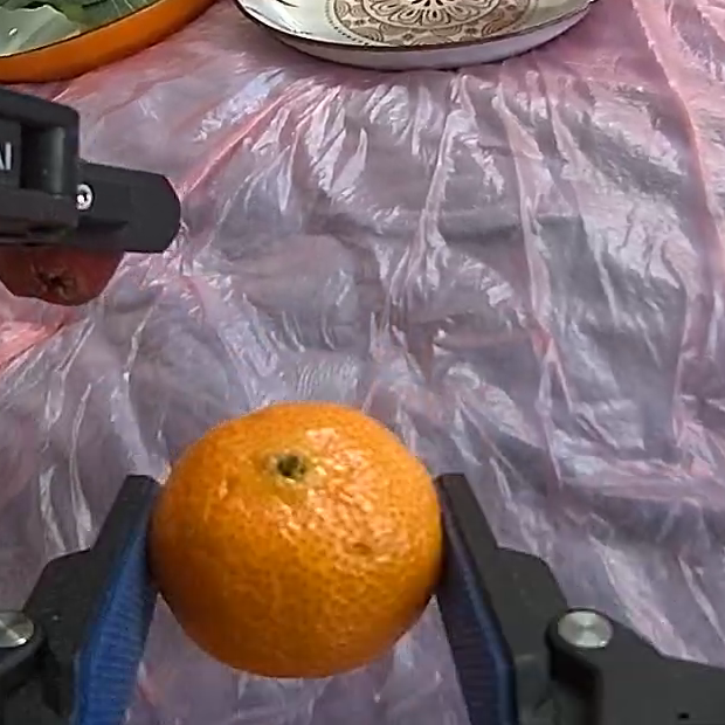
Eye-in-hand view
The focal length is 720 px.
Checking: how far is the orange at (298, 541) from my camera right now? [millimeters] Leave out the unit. 93
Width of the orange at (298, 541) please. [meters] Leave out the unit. 0.043
